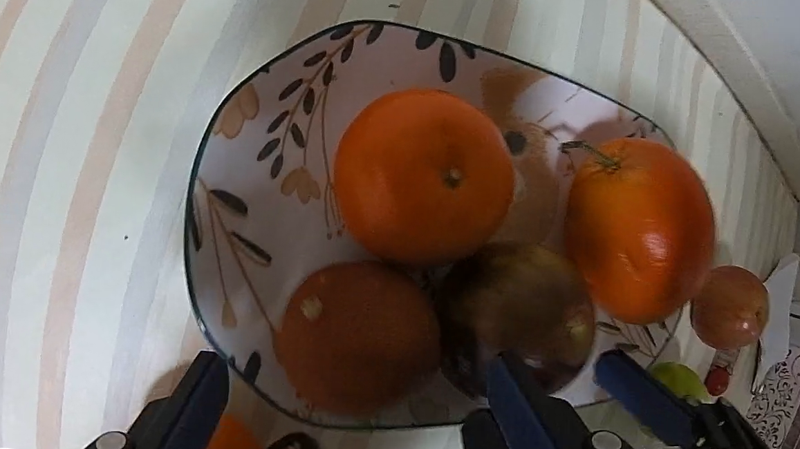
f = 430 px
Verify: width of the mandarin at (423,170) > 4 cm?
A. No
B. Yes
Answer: B
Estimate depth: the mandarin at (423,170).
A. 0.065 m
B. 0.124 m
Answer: B
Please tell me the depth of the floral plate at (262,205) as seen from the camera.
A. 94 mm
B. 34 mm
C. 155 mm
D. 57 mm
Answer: C
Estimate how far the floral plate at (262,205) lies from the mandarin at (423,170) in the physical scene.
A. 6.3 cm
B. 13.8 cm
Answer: A
